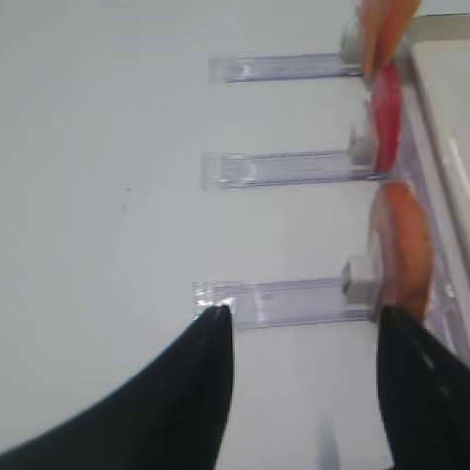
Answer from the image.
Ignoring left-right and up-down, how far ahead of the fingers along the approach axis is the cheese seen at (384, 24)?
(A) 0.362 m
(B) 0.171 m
A
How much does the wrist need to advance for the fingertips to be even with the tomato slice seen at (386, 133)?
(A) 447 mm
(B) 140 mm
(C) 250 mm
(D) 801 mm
C
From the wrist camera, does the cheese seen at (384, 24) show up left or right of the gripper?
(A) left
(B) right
B
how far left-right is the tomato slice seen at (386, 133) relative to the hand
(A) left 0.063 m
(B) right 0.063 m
B
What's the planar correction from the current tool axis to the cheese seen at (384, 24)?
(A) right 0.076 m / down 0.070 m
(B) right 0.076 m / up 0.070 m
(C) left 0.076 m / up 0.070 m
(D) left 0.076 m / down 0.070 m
B
